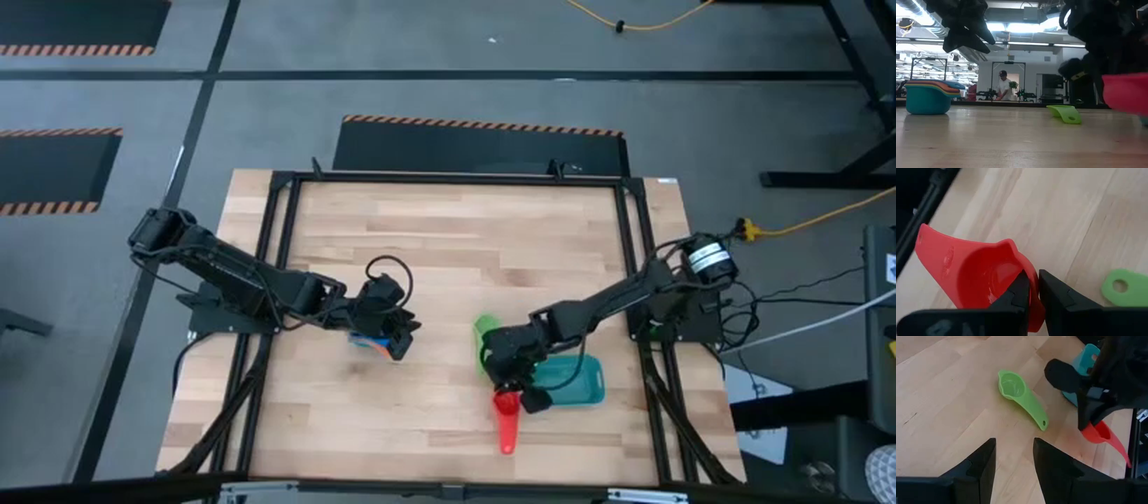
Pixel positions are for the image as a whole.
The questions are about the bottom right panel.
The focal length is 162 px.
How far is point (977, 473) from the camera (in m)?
0.06
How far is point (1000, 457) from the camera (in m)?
0.25
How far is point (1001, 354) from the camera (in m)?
0.34
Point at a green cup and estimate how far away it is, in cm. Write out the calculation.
Pixel: (1012, 385)
Endpoints: (998, 374), (1048, 418)
Apparent size = √((1048 - 998)² + (418 - 374)²) = 67 px
Real size ≈ 12.9 cm
Distance from the camera = focal length × real size / apparent size = 162 × 12.9 / 67 = 31.2 cm
